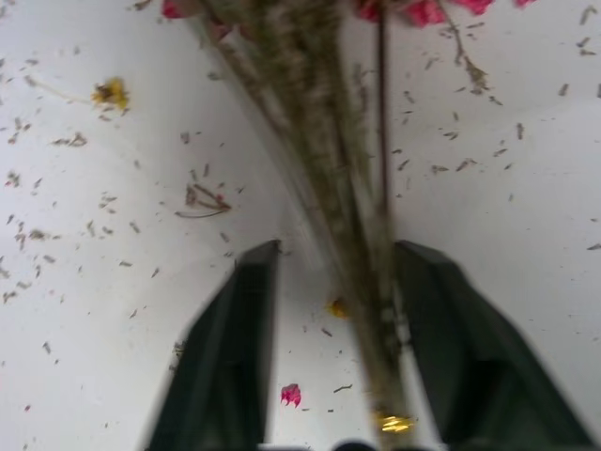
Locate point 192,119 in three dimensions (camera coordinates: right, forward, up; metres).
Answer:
(-0.031, 0.105, 0.030)

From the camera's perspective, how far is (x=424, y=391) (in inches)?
3.54

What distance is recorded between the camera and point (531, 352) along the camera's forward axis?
7.3 centimetres

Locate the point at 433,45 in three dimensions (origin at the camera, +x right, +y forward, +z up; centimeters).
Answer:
(3.5, 9.7, 4.8)

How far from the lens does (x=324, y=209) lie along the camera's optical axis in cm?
10.5

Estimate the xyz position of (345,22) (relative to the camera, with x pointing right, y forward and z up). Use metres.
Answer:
(0.012, 0.096, 0.053)

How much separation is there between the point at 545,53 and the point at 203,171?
9.6 centimetres

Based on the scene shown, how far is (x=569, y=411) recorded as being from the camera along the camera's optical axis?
0.065 metres

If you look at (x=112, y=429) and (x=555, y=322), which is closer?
(x=555, y=322)

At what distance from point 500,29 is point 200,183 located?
0.297ft

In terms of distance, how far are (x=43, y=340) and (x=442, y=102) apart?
0.483ft

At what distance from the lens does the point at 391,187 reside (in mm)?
101

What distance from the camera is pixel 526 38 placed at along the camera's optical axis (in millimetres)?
94

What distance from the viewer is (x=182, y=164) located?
0.108 meters

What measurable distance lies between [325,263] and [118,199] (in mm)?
66

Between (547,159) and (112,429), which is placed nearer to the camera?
(547,159)

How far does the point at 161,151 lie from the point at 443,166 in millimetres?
80

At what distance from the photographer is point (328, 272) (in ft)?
0.345

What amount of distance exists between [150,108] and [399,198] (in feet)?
0.247

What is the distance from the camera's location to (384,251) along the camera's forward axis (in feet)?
0.354
